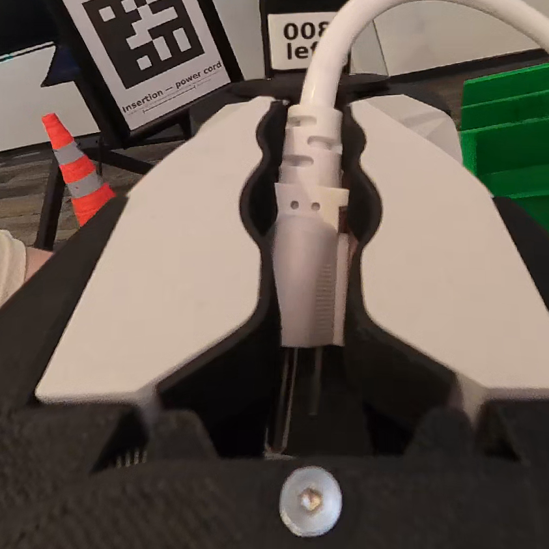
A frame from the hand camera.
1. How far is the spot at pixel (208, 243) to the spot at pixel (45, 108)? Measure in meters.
4.278 meters
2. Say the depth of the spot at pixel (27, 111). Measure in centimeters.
Roughly 392.3 centimeters from the viewpoint.
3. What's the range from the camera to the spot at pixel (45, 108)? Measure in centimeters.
It's about 382.5 centimeters away.
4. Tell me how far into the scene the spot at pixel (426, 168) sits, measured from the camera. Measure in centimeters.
That's 9.8 centimeters.
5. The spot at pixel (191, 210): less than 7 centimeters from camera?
no
